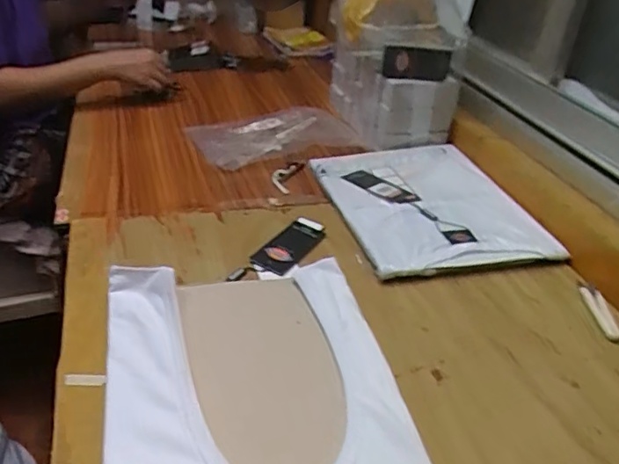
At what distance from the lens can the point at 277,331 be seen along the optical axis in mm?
581

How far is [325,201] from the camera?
0.815 meters

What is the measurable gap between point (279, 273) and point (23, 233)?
2.508 feet

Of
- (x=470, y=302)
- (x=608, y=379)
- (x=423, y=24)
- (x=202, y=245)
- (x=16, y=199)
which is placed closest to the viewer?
(x=608, y=379)

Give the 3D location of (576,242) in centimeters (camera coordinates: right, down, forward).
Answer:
(35.9, 1.4, 74.8)

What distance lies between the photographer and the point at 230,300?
1.946 feet

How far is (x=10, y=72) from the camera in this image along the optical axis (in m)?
0.997

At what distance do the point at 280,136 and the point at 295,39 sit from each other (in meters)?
0.664

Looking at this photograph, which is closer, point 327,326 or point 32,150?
point 327,326

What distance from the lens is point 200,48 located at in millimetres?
1338

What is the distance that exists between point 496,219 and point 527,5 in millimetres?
447

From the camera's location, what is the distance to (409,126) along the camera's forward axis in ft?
3.010

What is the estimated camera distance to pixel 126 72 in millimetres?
1075

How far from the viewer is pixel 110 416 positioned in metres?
0.466

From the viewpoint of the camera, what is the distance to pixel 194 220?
72.2 cm

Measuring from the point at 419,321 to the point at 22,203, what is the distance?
883mm

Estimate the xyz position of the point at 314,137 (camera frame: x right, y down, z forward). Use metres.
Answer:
(0.009, -0.170, 1.002)

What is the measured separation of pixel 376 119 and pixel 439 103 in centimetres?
11.9

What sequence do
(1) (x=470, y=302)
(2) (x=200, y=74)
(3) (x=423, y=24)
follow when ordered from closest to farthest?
(1) (x=470, y=302)
(3) (x=423, y=24)
(2) (x=200, y=74)

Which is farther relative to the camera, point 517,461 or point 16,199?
point 16,199

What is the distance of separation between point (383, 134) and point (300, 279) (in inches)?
16.29

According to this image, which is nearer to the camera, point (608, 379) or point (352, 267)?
point (608, 379)

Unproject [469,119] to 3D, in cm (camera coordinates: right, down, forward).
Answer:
(27.2, -19.2, 94.6)
